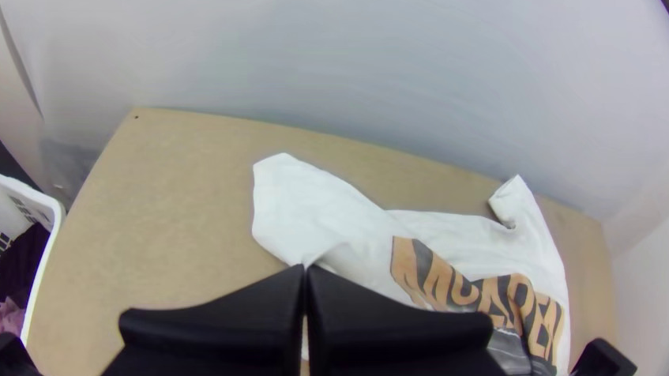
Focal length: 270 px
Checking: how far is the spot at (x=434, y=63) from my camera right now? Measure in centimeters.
33.8
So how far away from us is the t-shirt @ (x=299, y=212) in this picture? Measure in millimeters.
307
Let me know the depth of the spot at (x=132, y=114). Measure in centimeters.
37.3
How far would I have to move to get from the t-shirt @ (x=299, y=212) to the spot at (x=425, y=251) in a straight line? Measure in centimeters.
15.2
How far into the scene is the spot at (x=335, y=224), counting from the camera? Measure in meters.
0.300
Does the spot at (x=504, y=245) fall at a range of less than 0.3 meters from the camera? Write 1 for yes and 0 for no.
0
